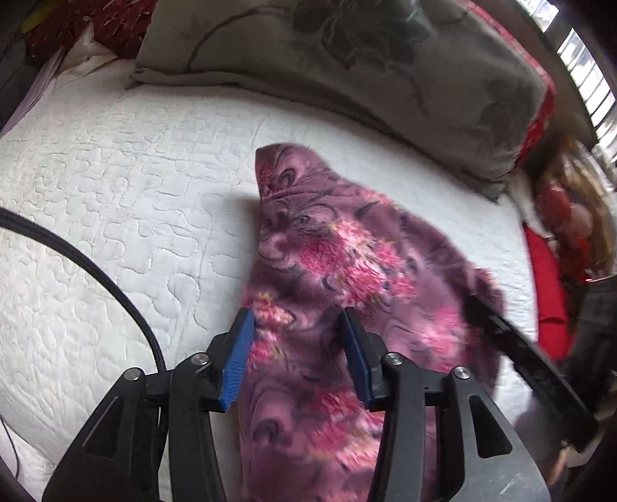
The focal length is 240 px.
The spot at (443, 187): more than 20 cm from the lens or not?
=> Yep
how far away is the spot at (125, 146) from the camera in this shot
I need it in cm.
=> Somewhere near 19.4 cm.
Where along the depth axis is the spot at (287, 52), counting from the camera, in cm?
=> It's roughly 24.1 cm from the lens.
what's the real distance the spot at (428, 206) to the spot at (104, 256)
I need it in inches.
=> Looks like 15.1 in.
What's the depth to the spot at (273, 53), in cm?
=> Roughly 24.1 cm from the viewpoint.
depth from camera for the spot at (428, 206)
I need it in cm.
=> Close to 29.9 cm.
